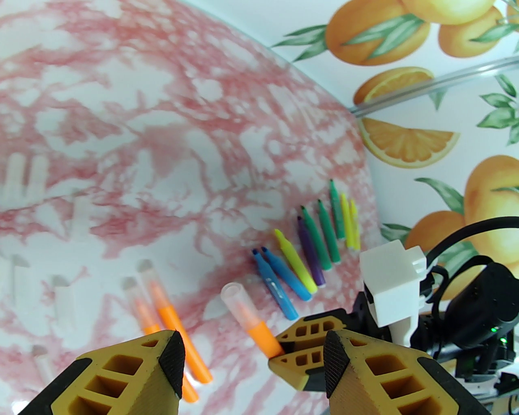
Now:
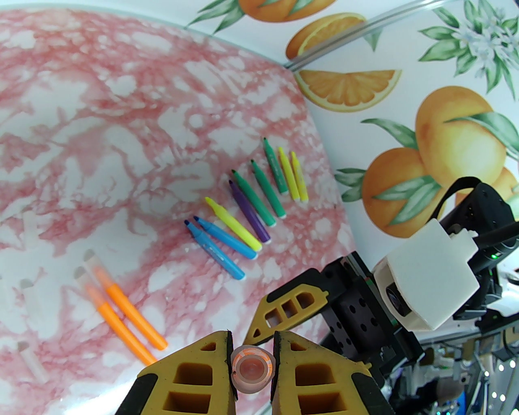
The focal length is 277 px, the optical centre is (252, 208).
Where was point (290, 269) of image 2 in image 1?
hidden
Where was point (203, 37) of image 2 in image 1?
[284, 62]
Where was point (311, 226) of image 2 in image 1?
[356, 276]
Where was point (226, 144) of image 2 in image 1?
[298, 178]
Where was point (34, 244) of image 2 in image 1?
[81, 237]
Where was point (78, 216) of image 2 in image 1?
[141, 218]
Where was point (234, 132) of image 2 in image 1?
[306, 168]
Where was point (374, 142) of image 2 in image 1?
[423, 202]
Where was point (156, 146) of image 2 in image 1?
[235, 163]
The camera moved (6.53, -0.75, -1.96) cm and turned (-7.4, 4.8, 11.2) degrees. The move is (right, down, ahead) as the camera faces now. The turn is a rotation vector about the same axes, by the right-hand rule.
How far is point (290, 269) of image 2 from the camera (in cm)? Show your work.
In image 1: hidden, so can't triangulate
Estimated depth ≈ 50.2 cm
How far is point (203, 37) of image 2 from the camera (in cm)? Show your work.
In image 1: (284, 62)
Lens distortion: too large to triangulate
Estimated depth ≈ 49.6 cm
